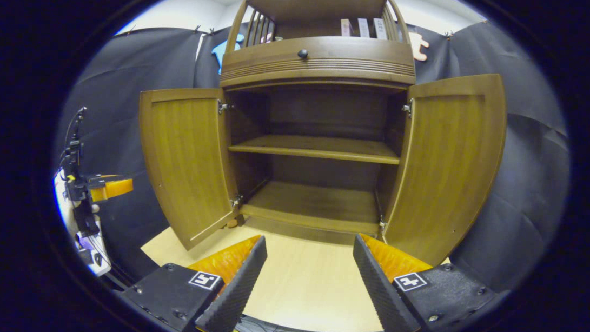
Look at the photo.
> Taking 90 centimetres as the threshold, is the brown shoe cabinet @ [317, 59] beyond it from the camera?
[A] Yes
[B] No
[B]
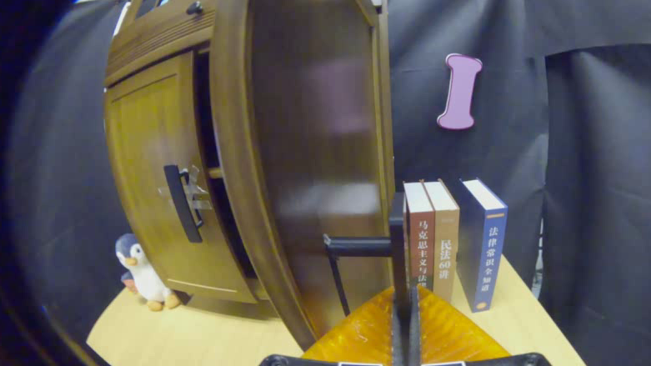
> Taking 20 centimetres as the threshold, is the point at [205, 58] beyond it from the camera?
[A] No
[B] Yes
[B]
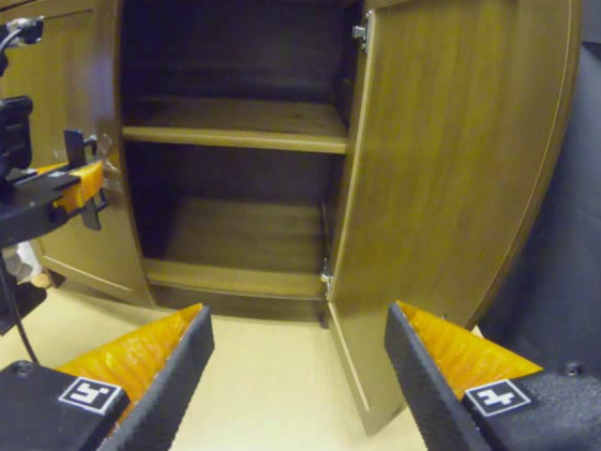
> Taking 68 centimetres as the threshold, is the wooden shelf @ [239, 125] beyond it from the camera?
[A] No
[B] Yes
[A]
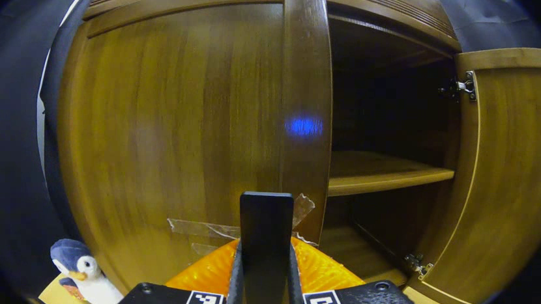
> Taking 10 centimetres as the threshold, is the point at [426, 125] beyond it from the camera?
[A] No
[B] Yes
[B]
